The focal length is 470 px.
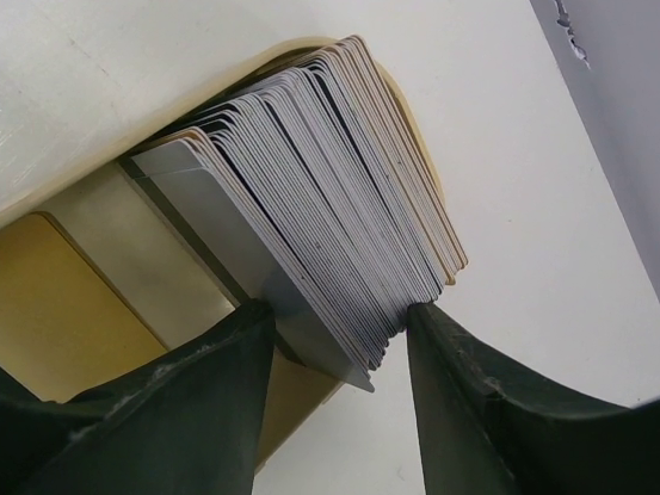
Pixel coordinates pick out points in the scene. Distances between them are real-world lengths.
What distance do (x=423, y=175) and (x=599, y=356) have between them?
12.10 inches

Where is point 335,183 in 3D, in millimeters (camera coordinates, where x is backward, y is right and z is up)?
(-115, 2, 16)

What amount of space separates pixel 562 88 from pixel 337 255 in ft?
0.747

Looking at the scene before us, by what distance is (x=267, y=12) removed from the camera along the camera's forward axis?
0.547 feet

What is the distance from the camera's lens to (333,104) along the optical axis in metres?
0.112

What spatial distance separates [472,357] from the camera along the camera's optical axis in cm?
9.1

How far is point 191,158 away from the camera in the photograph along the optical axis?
3.97 inches

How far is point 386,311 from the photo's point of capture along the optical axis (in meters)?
0.128

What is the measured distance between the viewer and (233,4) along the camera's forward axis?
0.160 meters

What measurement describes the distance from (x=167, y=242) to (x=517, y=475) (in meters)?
0.126

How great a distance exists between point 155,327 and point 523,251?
211 millimetres

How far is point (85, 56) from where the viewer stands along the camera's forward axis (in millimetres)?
138

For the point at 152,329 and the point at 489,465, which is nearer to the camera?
the point at 489,465

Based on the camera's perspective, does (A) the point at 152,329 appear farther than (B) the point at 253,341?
Yes

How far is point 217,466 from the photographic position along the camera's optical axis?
0.279 feet

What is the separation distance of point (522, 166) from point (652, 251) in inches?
8.21

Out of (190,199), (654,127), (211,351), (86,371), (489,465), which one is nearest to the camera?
(489,465)

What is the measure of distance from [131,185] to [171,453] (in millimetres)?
102

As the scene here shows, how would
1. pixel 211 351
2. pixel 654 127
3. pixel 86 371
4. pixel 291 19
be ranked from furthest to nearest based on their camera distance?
pixel 654 127 → pixel 291 19 → pixel 86 371 → pixel 211 351

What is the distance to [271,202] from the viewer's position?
10.7 centimetres

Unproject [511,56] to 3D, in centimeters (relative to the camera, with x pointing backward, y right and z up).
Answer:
(-24.3, 9.6, 10.1)

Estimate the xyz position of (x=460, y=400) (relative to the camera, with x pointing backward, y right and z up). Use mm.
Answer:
(-79, 22, -26)

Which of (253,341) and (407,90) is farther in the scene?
(407,90)
